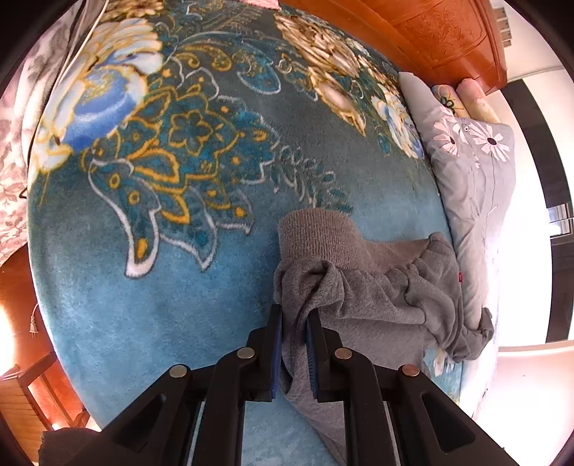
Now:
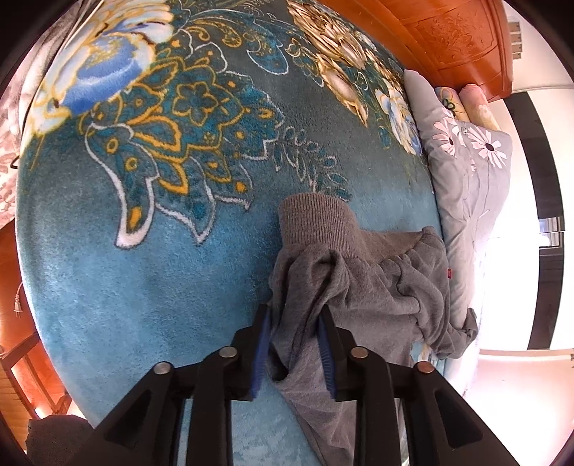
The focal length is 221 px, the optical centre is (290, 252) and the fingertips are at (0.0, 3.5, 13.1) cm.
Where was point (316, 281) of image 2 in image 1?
[303, 290]
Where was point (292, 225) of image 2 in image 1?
[287, 242]
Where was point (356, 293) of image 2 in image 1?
[353, 306]
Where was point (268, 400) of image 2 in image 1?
[279, 413]
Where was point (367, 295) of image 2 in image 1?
[363, 309]
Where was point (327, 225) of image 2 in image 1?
[321, 237]
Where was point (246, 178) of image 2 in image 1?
[245, 203]
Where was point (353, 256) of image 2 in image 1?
[353, 267]
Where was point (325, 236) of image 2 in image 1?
[319, 248]
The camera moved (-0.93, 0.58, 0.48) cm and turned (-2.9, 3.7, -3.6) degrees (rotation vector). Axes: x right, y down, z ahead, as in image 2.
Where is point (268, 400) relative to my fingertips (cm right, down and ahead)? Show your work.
Same point in image 1: (279, 413)
Lens distortion: too large to triangulate
Depth by eye ~ 14.6 cm
Right of the camera ~ -1.8 cm
Down from the camera ~ 11.8 cm
Offset = (right, down, depth) - fingertips = (-1.8, 11.8, 14.6) - (0.0, 3.5, 13.1) = (-1.8, 8.3, 1.5) cm
Between the fingers? no
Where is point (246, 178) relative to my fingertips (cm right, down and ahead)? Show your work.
Same point in image 1: (245, 203)
Lens distortion: small
Without the rotation = (245, 203) rotated by (2.9, -3.7, 3.6) degrees = (233, 187)
Parallax in x = 233 - 246 = -13 px
Pixels from centre = 233 - 290 = -57 px
Depth = (focal length * move right - pixels from centre * move ahead) / parallax = (221 * (-0.93) - (-57) * 0.48) / (-13) = (-205.53 - (-27.36)) / (-13) = -178.17 / (-13) = 13.7 cm
Right of the camera ~ -2.9 cm
Down from the camera ~ -4.9 cm
Offset = (right, down, depth) - fingertips = (-2.9, -4.9, 13.7) - (0.0, 3.5, 13.1) = (-2.9, -8.4, 0.6) cm
Between the fingers? no
